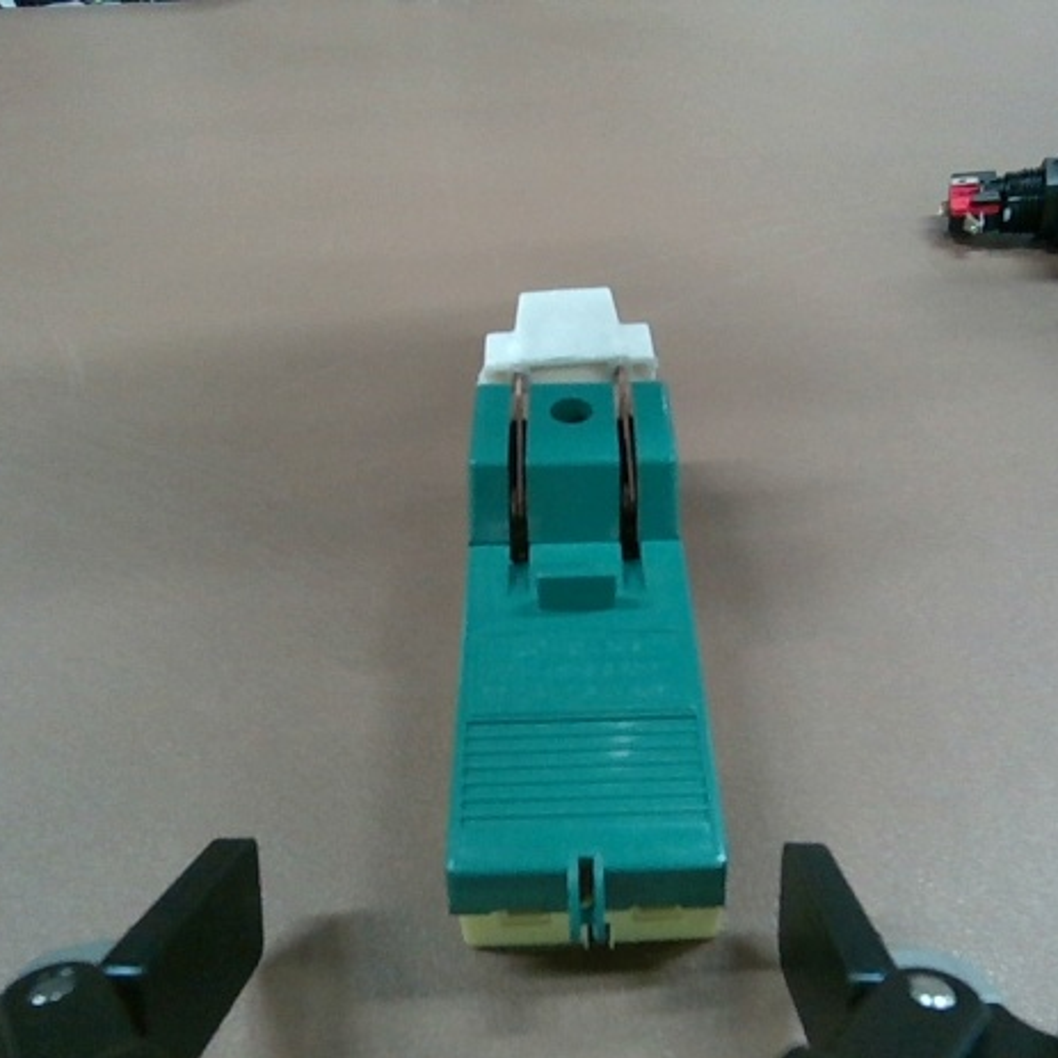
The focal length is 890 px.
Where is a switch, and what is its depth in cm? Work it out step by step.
Pixel: (581, 686)
Edges: (465, 619), (693, 619)
Apparent size = 693 − 465 = 228 px
Real size ≈ 4.2 cm
Depth = focal length × real size ÷ apparent size = 890 × 4.2 ÷ 228 = 16.4 cm
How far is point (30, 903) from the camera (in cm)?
15.9
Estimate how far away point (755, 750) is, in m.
0.180
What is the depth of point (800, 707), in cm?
18.7
